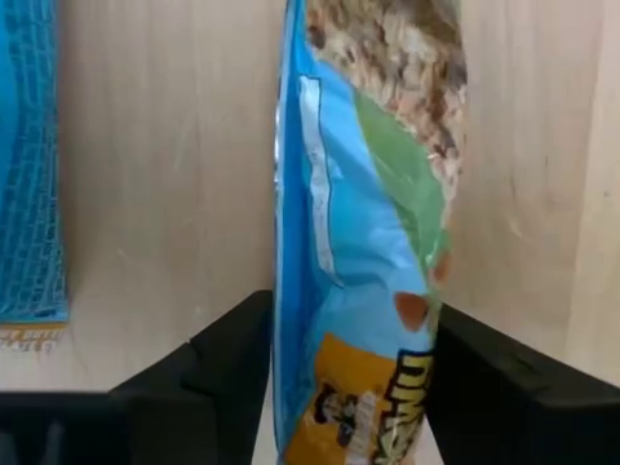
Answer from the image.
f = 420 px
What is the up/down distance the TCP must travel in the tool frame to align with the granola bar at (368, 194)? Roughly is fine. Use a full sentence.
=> In the wrist view, the vertical jog that puts the tool tip in line with the granola bar is 38 millimeters up.
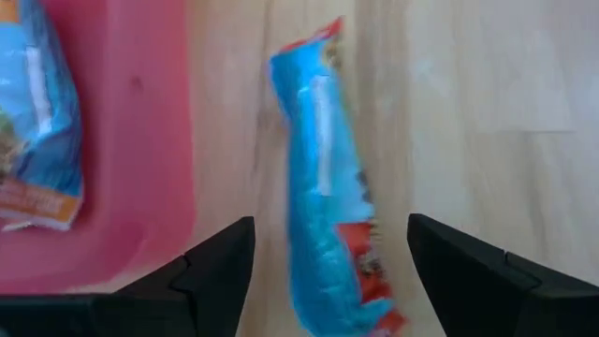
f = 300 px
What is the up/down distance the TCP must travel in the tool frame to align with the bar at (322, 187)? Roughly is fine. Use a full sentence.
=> In the wrist view, the vertical jog that puts the tool tip in line with the bar at (322, 187) is 16 millimeters up.
